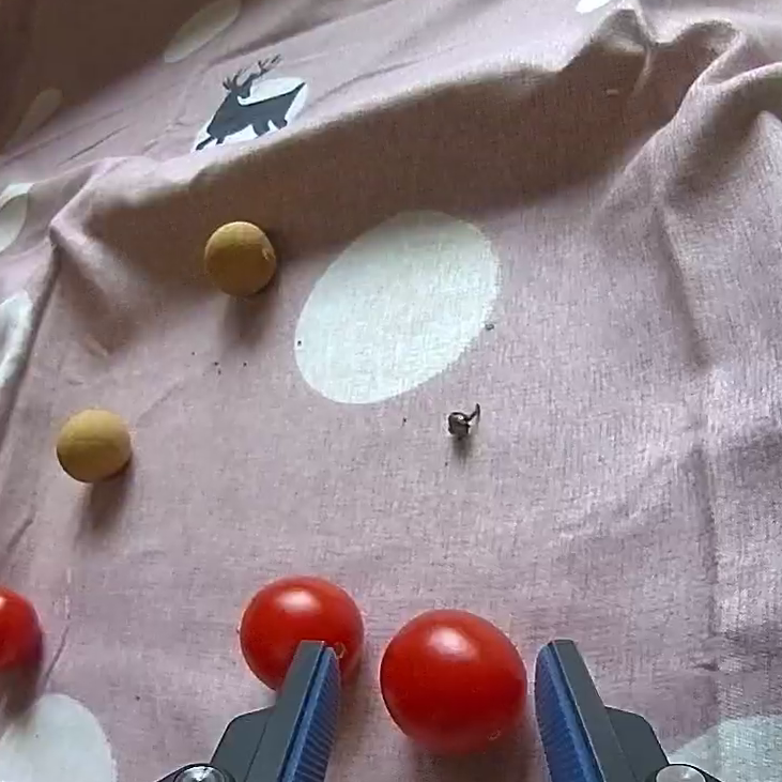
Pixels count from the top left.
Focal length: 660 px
Input: Does the width of the smooth tomato located at (453,679) fall short of 4.9 centimeters? (yes/no)
Output: Yes
Input: As seen in the frame, should the pink dotted cloth located at (548,61) be carried up or down to reach the smooth tomato located at (453,679)?
Output: Down
